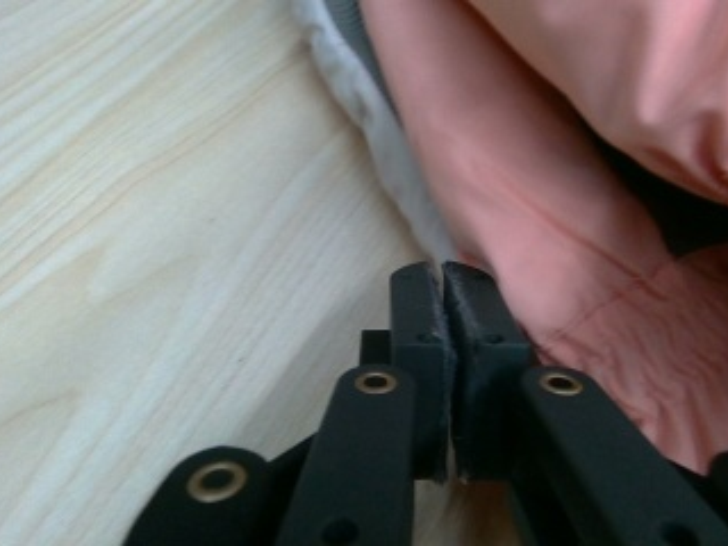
Query: nearer the camera? the surface at x=346, y=35 or the surface at x=376, y=403
Result: The surface at x=376, y=403
Query: nearer the camera? the surface at x=487, y=64 or the surface at x=428, y=328
Result: The surface at x=428, y=328
Query: nearer the camera? the surface at x=242, y=428 or the surface at x=358, y=114
Result: The surface at x=242, y=428
Query: How much is the distance from the surface at x=428, y=328 to the surface at x=346, y=35 (cm)?
Result: 9.8cm
Query: depth from camera for the surface at x=633, y=271
Use cm.
Result: 10.4cm
Query: Any idea how far the surface at x=358, y=114 is from the surface at x=487, y=64 (cm)?
Result: 4.1cm
